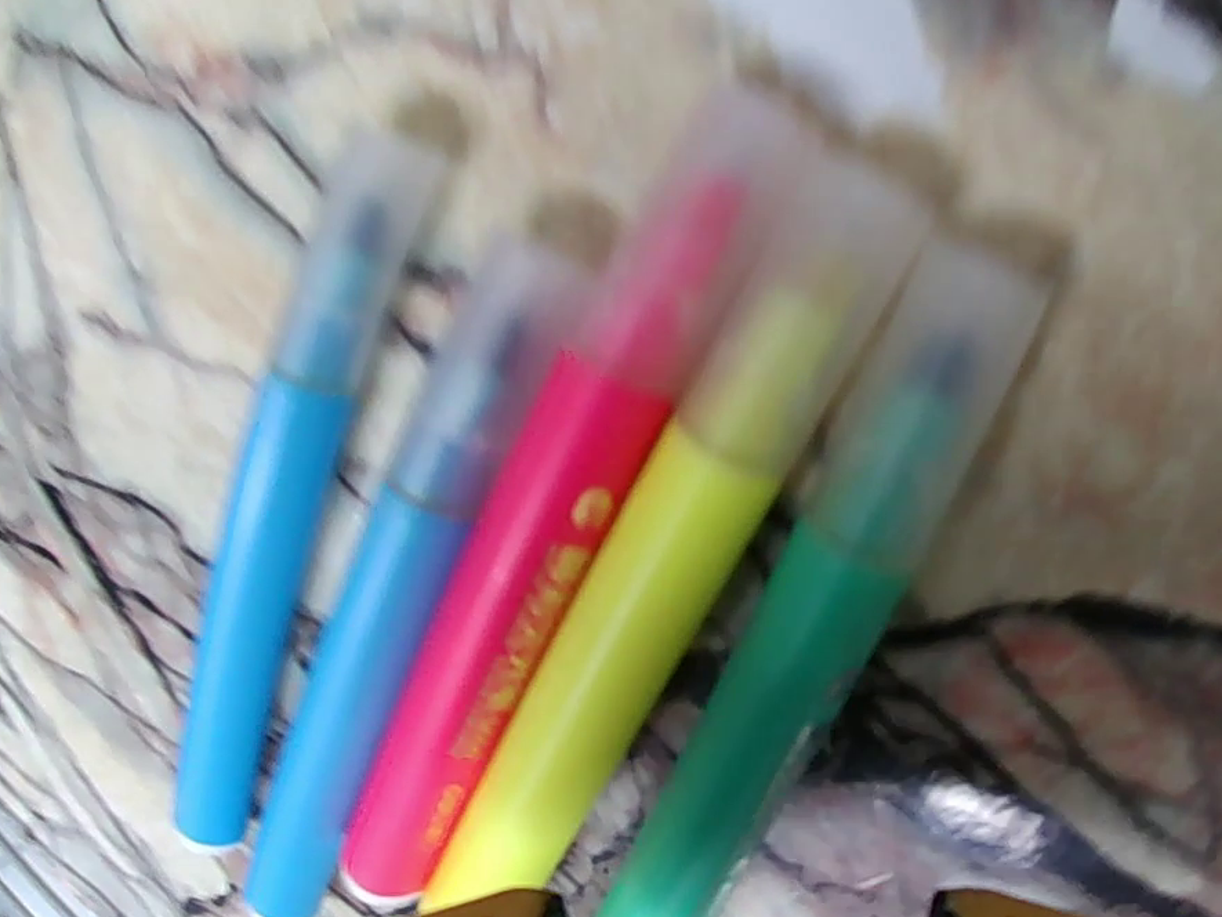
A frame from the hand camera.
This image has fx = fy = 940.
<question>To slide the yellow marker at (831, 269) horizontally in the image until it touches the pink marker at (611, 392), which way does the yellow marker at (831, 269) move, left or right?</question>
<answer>left</answer>
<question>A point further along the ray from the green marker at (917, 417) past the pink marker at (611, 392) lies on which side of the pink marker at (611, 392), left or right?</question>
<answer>left</answer>
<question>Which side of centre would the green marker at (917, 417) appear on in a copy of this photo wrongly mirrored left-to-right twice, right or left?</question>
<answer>right</answer>
